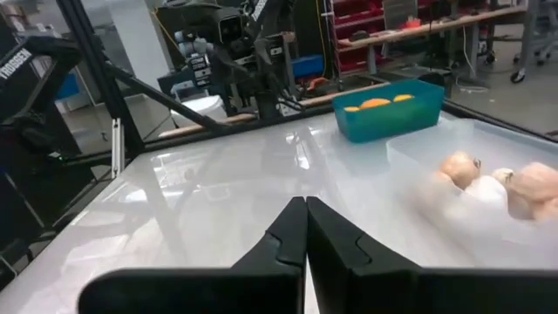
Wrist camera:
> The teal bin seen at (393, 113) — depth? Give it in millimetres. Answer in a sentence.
The range from the camera to the teal bin seen at (393, 113) is 507 mm.
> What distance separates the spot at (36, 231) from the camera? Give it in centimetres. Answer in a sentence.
The spot at (36, 231) appears at a camera distance of 219.7 cm.
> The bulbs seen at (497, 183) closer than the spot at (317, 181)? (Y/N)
Y
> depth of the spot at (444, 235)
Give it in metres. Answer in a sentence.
The camera is separated from the spot at (444, 235) by 0.295 m.
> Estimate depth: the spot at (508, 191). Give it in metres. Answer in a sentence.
The camera is separated from the spot at (508, 191) by 0.271 m.
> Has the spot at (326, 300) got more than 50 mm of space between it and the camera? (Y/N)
Y
